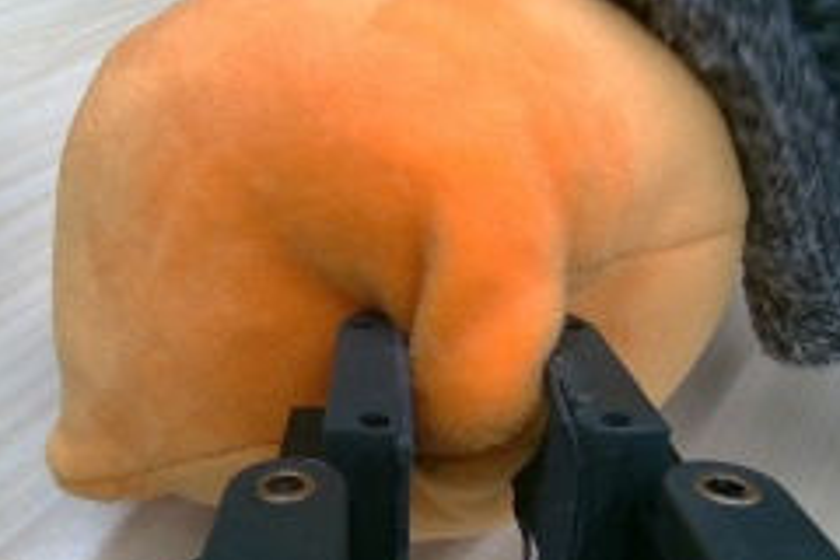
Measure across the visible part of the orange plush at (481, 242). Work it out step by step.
Actual span ~ 10.0 cm
Endpoints: (62, 191), (736, 274)
Apparent span = sqrt((736 - 62)**2 + (274 - 191)**2) = 679 px
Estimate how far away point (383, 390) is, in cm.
8.2
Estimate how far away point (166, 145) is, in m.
0.09
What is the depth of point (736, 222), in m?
0.12
